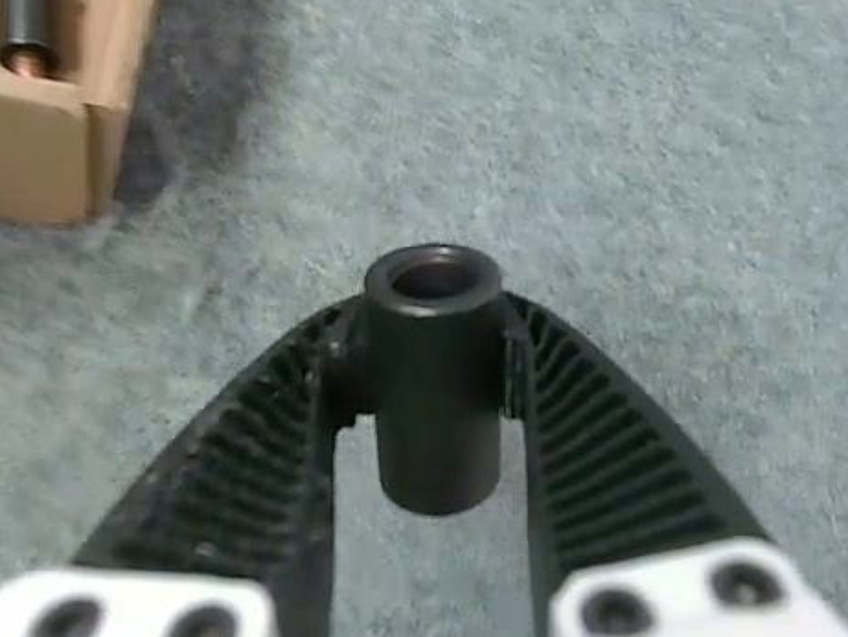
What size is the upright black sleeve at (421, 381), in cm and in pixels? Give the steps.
True size ≈ 4.2 cm
Edges: (416, 512), (427, 245)
Size in the image = sqrt((427 - 416)^2 + (512 - 245)^2) = 267 px
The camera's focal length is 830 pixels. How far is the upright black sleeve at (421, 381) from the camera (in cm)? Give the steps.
Distance = focal length * true size / size in the image = 830 * 4.2 / 267 = 13.1 cm
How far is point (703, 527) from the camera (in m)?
0.088
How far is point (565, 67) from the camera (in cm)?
34.9
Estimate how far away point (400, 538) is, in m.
0.240
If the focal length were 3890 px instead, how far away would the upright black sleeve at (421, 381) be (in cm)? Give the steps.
Distance = focal length * true size / size in the image = 3890 * 4.2 / 267 = 61.2 cm
